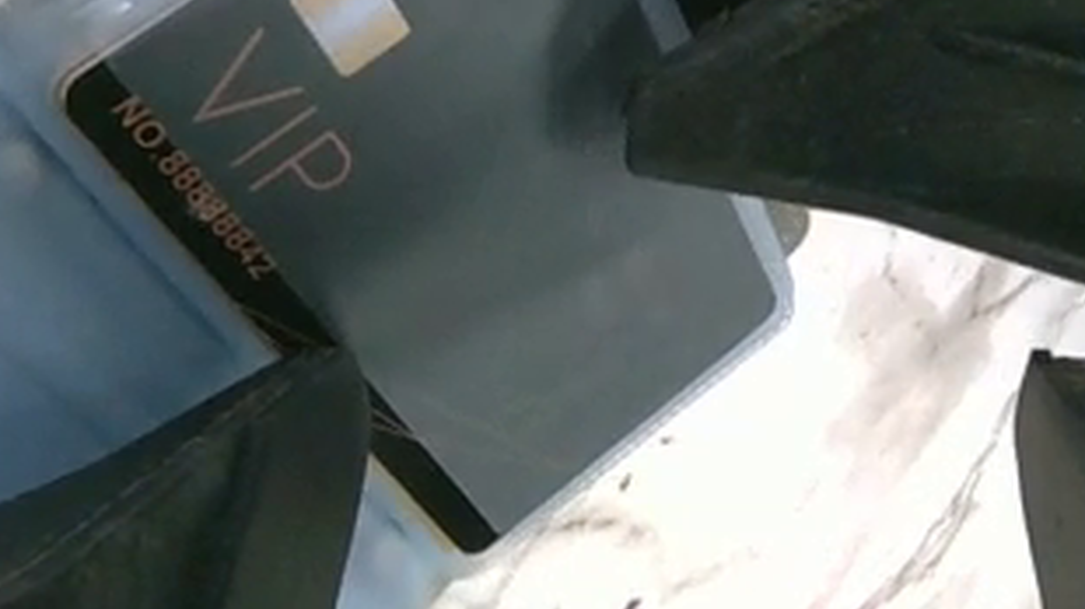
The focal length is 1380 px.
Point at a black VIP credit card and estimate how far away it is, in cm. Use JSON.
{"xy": [369, 127], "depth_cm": 14.1}
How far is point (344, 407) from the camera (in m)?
0.144
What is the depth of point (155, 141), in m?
0.128
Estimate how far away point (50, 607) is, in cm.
8.4
